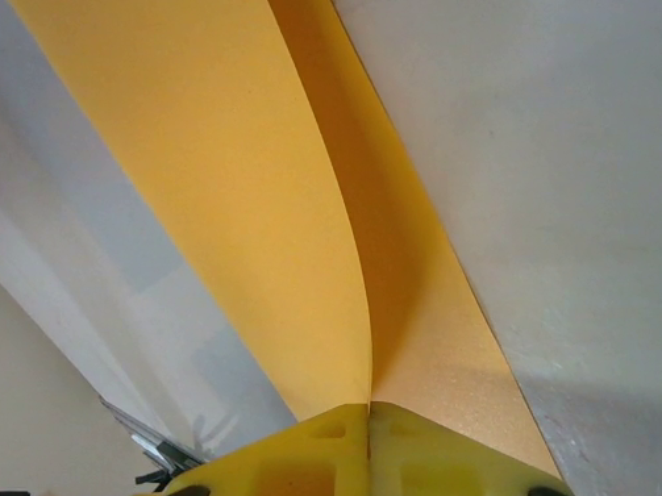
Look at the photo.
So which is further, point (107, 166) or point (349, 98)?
point (107, 166)
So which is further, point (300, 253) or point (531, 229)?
point (300, 253)
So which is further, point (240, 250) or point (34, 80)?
point (34, 80)
